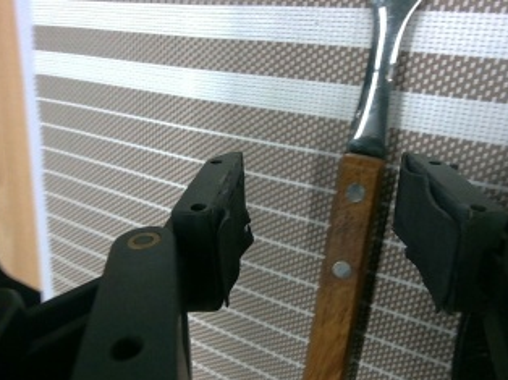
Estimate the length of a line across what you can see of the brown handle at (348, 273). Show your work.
Physical size ≈ 1.4 cm
Endpoints: (323, 269), (364, 276)
Apparent size = √((364 - 323)² + (276 - 269)²) = 42 px
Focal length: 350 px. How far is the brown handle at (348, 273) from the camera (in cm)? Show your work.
Distance = focal length × physical size / apparent size = 350 × 1.4 / 42 = 11.7 cm
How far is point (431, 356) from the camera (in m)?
0.12
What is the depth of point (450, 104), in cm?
10.3
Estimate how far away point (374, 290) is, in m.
0.12
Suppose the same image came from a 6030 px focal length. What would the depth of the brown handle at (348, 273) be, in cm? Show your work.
Distance = focal length × physical size / apparent size = 6030 × 1.4 / 42 = 201.0 cm
